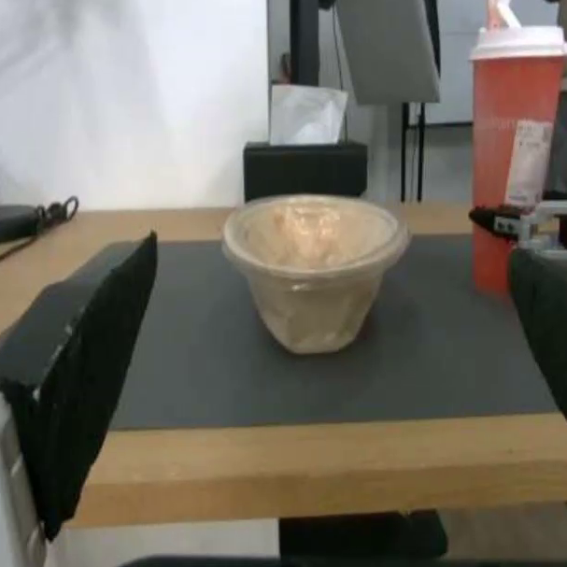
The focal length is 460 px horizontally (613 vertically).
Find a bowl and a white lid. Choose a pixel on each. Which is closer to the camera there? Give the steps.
Bowl: pixel (310, 300), depth ≈ 31.0 cm
White lid: pixel (528, 40), depth ≈ 38.7 cm
Comparison: 31.0 < 38.7
Closer to the camera: bowl
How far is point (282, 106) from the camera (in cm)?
74.2
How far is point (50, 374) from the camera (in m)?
0.081
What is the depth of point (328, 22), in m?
2.595
